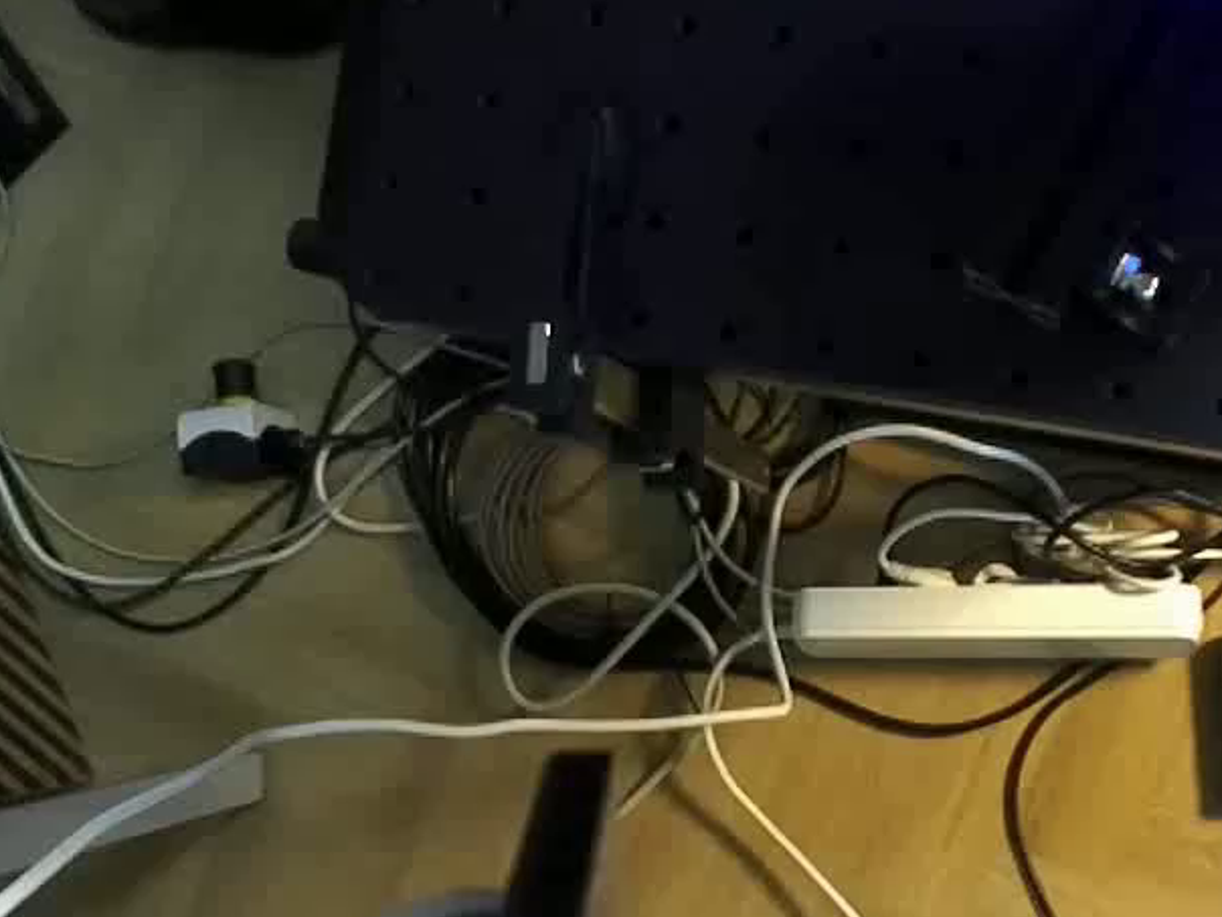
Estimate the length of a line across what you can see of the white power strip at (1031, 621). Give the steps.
Real size ≈ 29.8 cm
Endpoints: (796, 621), (1200, 621)
Apparent size = 1200 - 796 = 404 px
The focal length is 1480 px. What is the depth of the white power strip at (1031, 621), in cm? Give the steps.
Depth = focal length × real size / apparent size = 1480 × 29.8 / 404 = 109.2 cm
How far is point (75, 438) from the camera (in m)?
1.38
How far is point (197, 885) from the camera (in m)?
1.34
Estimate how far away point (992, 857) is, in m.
1.18
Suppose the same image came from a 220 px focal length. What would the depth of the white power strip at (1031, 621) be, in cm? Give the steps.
Depth = focal length × real size / apparent size = 220 × 29.8 / 404 = 16.2 cm
